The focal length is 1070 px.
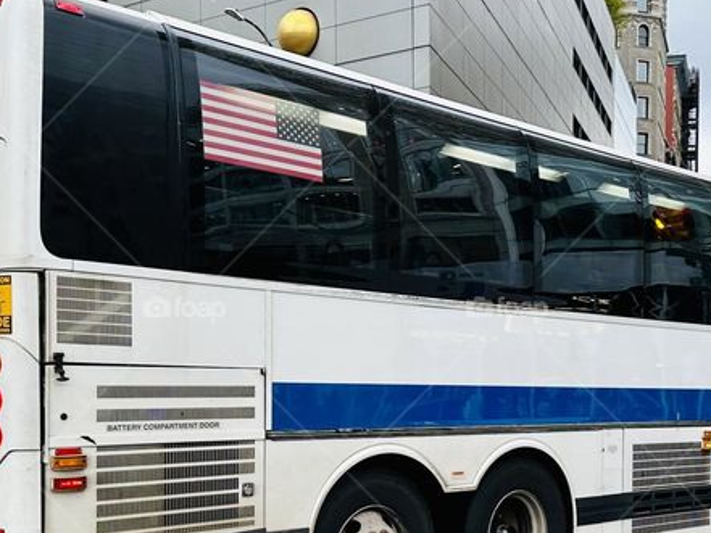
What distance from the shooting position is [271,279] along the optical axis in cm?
607

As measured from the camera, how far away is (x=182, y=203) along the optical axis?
5.76 metres

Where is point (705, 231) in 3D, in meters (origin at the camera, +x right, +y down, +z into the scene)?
(3.06, -0.32, 9.15)

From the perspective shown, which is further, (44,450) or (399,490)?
(399,490)

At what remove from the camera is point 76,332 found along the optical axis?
17.4 feet

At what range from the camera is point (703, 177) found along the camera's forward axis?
921 centimetres

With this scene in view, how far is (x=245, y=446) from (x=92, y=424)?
888 millimetres

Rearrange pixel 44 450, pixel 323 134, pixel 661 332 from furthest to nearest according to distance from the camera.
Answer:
pixel 661 332
pixel 323 134
pixel 44 450

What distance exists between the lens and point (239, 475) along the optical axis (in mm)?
5777

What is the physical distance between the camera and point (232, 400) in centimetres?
582

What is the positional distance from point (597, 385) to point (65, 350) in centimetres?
423

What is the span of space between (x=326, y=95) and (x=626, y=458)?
3.76 metres

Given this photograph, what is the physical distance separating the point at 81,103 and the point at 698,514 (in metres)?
6.08

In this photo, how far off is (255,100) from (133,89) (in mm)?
750

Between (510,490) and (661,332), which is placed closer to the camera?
(510,490)

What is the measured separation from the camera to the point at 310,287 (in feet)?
20.5

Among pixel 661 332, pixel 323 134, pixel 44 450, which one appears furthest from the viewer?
pixel 661 332

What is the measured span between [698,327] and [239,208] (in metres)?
4.73

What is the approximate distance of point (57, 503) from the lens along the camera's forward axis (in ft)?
17.0

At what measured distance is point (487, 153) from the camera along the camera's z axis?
7470 mm

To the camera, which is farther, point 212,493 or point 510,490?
point 510,490

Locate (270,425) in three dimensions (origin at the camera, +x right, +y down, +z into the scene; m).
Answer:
(-0.47, 0.89, 5.96)

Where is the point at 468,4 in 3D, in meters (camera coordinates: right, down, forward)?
(2.66, -6.10, 25.30)
